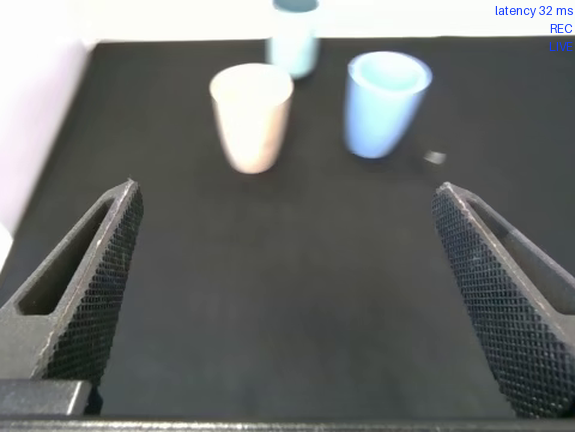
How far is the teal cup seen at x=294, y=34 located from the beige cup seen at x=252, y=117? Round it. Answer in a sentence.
It comes to 8 inches.
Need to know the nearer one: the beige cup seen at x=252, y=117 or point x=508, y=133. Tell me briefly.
The beige cup seen at x=252, y=117, it seems.
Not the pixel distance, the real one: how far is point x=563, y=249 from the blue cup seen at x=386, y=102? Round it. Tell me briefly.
Looks like 9 inches.
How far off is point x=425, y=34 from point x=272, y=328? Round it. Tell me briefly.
Just about 23 inches.
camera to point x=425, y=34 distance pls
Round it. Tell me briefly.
About 27 inches.
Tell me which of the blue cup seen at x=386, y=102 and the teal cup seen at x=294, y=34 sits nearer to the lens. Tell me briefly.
Going with the blue cup.
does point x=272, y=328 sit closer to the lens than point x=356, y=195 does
yep
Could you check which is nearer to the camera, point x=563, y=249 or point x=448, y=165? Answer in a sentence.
Point x=563, y=249 is in front.
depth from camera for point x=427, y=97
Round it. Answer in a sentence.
That's 22 inches.
